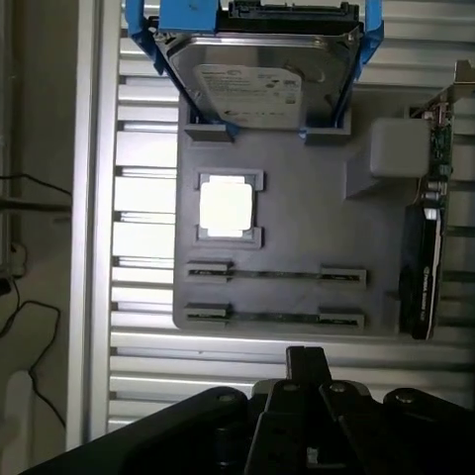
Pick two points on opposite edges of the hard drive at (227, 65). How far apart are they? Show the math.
True size ≈ 11.0 cm
Edge pixels: (155, 65), (362, 65)
Size in the image = 362 - 155 = 207 px
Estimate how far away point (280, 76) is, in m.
0.22
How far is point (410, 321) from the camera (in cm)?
26.9
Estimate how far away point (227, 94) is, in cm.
24.7
